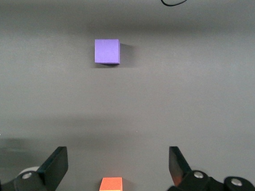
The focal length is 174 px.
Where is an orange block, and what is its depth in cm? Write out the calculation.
Position in the image: (111, 187)
Edge pixels: (99, 187), (122, 187)
Span in the image = 122 - 99 = 23 px
Real span ≈ 6.5 cm
Depth = focal length * real span / span in the image = 174 * 6.5 / 23 = 49.2 cm
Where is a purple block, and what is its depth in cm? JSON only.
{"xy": [107, 51], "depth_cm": 43.9}
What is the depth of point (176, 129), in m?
0.514
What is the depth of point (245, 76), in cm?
49.0
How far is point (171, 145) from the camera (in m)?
0.520
